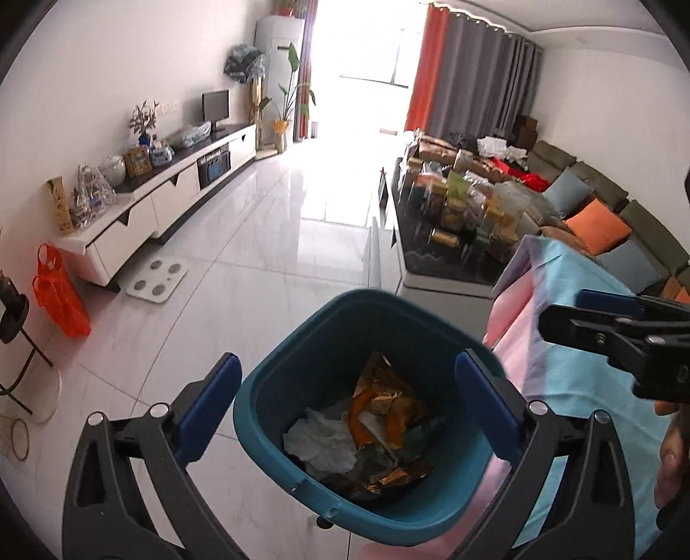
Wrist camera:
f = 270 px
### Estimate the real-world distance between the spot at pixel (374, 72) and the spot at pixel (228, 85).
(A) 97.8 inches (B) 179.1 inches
A

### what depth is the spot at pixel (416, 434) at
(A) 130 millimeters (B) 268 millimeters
B

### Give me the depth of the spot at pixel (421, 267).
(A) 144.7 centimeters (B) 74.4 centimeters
B

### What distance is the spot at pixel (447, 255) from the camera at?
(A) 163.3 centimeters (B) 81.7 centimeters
B

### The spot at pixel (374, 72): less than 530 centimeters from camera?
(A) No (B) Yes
B

